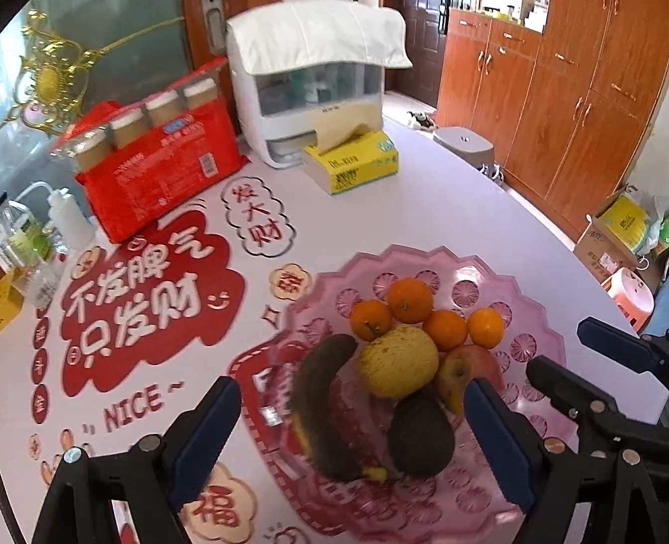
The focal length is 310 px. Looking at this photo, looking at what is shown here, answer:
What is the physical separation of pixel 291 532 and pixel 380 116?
0.576m

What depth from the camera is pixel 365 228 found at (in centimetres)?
42.6

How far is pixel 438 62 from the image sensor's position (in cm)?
218.1

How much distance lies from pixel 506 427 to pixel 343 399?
0.726ft

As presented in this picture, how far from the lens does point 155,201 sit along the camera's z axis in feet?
1.457

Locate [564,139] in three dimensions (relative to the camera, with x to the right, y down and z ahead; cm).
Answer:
(123.0, -76.0, 119.7)

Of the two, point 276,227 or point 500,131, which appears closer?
point 276,227

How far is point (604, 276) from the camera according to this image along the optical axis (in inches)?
42.57

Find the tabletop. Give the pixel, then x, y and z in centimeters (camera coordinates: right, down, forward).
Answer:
(449, 210), at (17.8, -9.9, 44.9)

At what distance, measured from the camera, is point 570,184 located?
1288 mm

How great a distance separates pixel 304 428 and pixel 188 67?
0.654m

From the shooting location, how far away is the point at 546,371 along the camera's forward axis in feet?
0.377

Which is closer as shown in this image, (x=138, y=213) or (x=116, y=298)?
(x=116, y=298)

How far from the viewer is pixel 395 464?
0.207 m

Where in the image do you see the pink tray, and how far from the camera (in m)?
(540, 309), 0.252 m

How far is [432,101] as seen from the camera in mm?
2495

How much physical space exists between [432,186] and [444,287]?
249 millimetres

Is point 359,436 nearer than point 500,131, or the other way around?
point 359,436

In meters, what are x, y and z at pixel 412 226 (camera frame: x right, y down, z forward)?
(0.112, -0.066, 0.427)
